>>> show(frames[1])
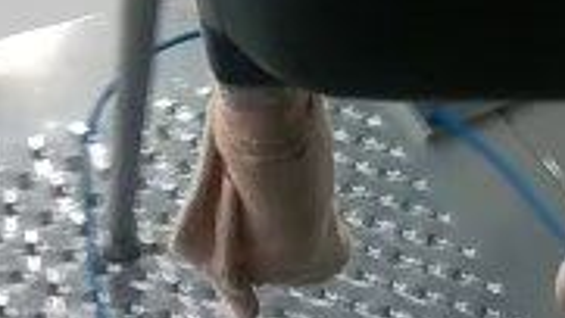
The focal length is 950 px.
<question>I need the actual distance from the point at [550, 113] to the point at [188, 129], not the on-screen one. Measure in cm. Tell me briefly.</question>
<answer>It's about 18.3 cm.</answer>
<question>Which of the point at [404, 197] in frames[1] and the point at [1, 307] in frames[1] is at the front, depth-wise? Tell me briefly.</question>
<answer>Closer: the point at [1, 307] in frames[1]</answer>
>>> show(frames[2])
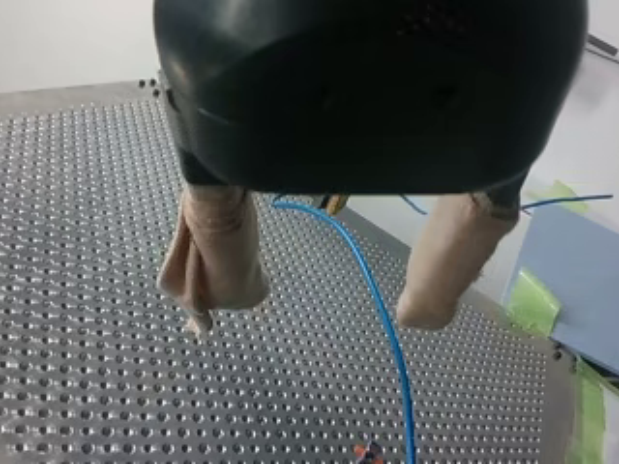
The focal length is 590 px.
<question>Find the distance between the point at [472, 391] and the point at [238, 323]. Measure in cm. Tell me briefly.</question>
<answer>That's roughly 28.6 cm.</answer>
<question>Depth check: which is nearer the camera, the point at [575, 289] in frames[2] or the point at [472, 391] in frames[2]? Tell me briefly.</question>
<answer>The point at [472, 391] in frames[2] is closer.</answer>
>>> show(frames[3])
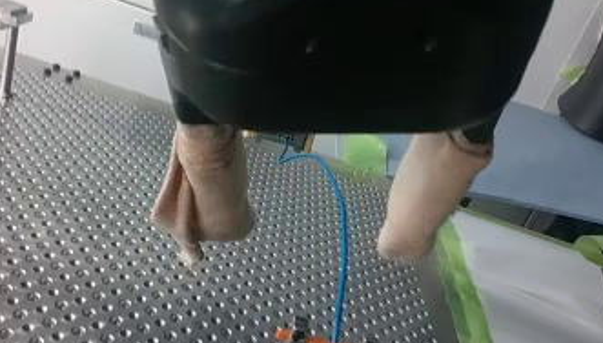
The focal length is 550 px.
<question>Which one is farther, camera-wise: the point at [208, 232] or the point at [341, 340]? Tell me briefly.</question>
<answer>The point at [341, 340] is further away.</answer>
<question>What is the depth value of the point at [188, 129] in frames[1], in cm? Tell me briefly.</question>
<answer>It's about 42.9 cm away.</answer>
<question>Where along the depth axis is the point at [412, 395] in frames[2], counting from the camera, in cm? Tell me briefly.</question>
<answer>Roughly 61.4 cm.</answer>
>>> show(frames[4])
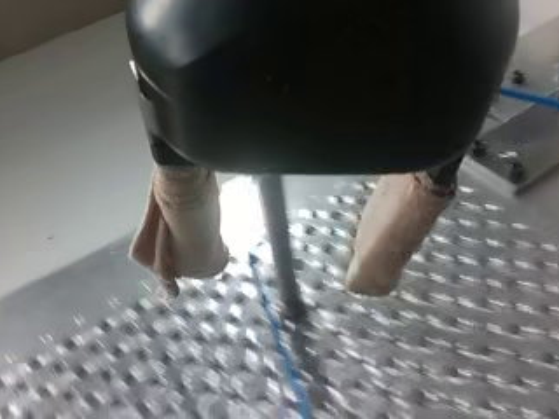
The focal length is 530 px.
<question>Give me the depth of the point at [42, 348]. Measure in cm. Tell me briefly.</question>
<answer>The point at [42, 348] sits about 28.4 cm away.</answer>
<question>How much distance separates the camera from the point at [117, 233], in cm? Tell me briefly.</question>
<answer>I'd say 34.5 cm.</answer>
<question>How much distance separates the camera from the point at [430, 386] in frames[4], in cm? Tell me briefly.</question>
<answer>I'd estimate 24.5 cm.</answer>
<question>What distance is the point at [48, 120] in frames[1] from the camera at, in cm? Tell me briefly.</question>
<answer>The camera is 41.8 cm from the point at [48, 120] in frames[1].</answer>
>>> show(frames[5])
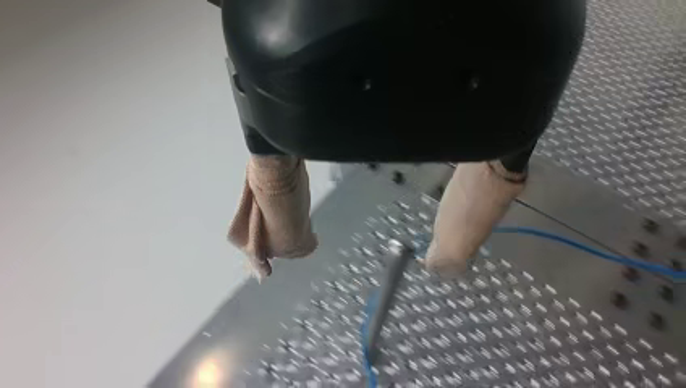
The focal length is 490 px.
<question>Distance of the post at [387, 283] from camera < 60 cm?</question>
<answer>yes</answer>
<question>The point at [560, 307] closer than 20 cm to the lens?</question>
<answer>no</answer>
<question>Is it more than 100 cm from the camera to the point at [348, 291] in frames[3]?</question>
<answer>no</answer>
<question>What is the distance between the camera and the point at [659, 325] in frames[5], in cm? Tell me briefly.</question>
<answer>Depth: 39.0 cm.</answer>
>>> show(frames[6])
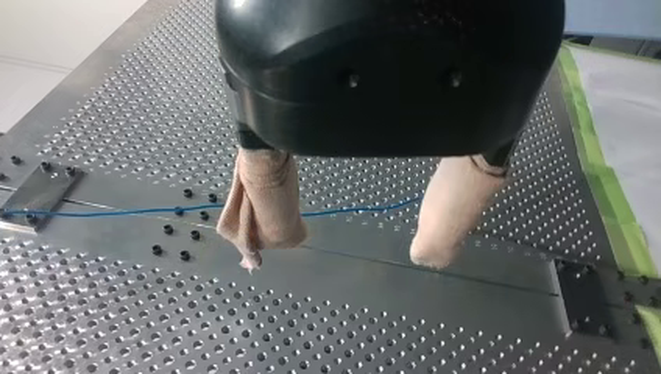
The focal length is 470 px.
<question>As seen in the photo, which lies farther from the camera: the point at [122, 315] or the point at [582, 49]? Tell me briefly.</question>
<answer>I think the point at [582, 49].</answer>
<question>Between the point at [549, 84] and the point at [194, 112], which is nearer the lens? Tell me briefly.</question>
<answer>The point at [194, 112] is closest.</answer>
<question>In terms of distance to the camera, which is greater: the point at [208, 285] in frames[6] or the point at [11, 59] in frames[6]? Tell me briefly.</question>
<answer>The point at [11, 59] in frames[6] lies farther out.</answer>
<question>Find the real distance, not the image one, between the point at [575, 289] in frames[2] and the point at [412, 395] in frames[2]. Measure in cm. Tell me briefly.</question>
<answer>About 52.7 cm apart.</answer>
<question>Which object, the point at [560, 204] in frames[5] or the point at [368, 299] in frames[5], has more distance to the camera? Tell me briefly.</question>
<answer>The point at [560, 204] in frames[5] lies farther out.</answer>
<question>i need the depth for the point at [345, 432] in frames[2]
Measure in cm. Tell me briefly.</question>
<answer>Maybe 52.3 cm.</answer>
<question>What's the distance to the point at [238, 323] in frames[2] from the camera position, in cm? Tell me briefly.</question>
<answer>Its depth is about 58.2 cm.</answer>
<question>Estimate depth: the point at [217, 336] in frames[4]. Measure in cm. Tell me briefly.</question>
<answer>That's 27.8 cm.</answer>
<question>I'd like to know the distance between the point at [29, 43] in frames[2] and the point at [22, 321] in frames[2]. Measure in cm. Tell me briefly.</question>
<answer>approx 148.4 cm</answer>
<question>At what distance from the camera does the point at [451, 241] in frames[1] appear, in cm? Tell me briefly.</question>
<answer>41.9 cm, roughly.</answer>
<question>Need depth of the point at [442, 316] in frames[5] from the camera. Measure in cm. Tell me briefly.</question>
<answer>38.3 cm.</answer>
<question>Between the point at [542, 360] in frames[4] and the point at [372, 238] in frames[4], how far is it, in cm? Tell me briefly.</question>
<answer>15.0 cm</answer>
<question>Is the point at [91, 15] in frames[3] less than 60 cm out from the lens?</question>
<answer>no</answer>
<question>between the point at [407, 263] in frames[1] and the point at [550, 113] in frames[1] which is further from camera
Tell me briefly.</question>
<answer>The point at [550, 113] in frames[1], by depth.</answer>
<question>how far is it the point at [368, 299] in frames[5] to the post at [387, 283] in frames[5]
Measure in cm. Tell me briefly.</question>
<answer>It comes to 13.2 cm.</answer>
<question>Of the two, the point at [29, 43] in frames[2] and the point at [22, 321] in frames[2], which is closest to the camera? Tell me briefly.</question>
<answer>The point at [22, 321] in frames[2], it seems.</answer>
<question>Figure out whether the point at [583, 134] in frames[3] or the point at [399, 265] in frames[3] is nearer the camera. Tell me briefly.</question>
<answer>Going with the point at [399, 265] in frames[3].</answer>
